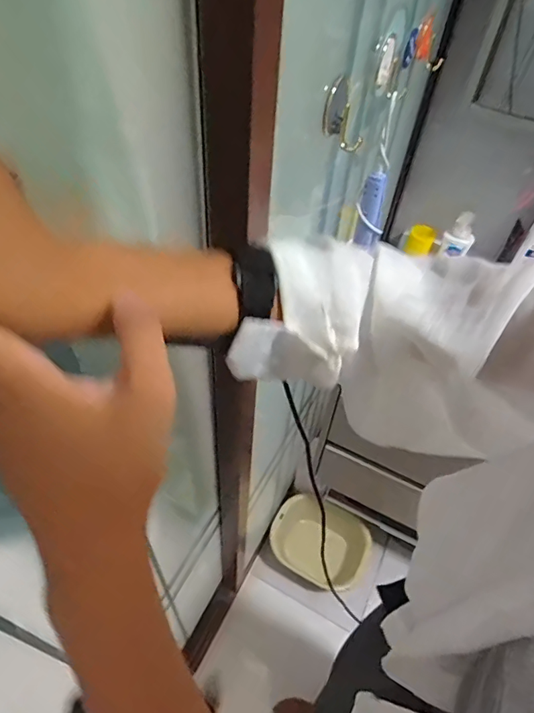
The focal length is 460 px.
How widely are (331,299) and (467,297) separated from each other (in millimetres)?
85

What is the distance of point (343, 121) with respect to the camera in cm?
48.4

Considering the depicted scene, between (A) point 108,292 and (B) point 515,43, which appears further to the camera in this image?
(B) point 515,43

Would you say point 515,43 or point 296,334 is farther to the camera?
point 515,43

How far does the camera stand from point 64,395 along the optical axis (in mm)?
181

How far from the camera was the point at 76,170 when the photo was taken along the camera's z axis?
31.9 cm

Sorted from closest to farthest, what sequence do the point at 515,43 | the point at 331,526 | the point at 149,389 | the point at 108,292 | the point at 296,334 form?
the point at 149,389
the point at 108,292
the point at 296,334
the point at 515,43
the point at 331,526

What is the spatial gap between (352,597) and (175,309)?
1.24 m

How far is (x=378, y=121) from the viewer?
635mm

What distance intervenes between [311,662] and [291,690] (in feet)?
0.27

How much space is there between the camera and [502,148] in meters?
0.90

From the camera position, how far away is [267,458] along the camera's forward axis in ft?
4.68

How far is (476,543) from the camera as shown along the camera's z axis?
1.017ft

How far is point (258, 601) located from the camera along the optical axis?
4.338 ft

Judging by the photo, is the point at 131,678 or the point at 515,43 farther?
the point at 515,43

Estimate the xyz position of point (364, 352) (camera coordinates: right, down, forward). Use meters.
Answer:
(0.064, -0.003, 0.304)

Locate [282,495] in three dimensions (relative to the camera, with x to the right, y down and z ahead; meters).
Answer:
(0.047, 0.429, 1.427)

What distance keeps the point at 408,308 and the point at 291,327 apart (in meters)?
0.07

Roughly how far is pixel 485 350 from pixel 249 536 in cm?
126.5

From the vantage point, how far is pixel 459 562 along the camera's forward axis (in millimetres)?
323

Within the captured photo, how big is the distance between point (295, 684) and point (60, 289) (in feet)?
4.45

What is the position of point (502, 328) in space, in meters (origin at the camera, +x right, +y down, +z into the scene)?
(0.132, -0.016, 0.259)

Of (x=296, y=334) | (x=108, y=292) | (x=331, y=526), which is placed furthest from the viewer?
(x=331, y=526)
